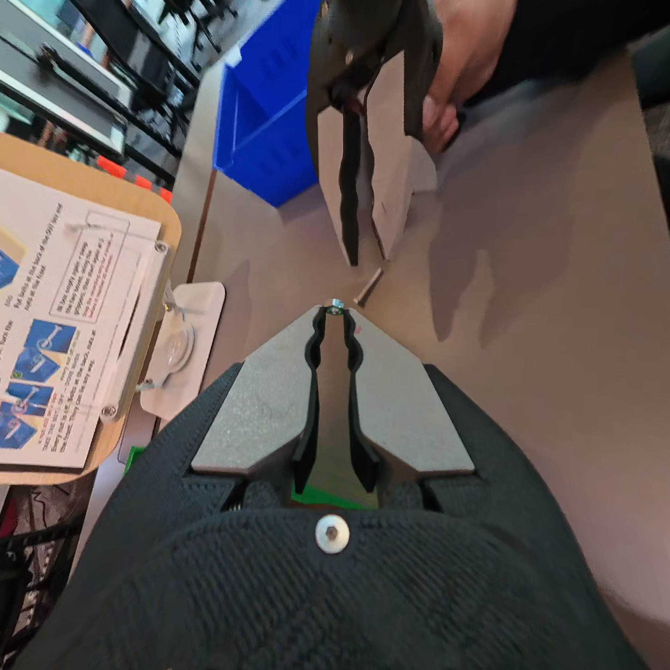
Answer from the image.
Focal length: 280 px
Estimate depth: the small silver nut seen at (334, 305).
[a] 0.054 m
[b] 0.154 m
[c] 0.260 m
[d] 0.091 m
b

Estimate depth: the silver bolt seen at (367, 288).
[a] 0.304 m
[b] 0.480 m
a

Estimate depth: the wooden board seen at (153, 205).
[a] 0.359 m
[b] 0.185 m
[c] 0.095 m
a

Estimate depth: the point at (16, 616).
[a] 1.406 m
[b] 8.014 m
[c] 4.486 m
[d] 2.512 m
a

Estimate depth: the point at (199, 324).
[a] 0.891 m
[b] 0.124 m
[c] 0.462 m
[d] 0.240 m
c

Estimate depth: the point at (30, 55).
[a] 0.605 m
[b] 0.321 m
a

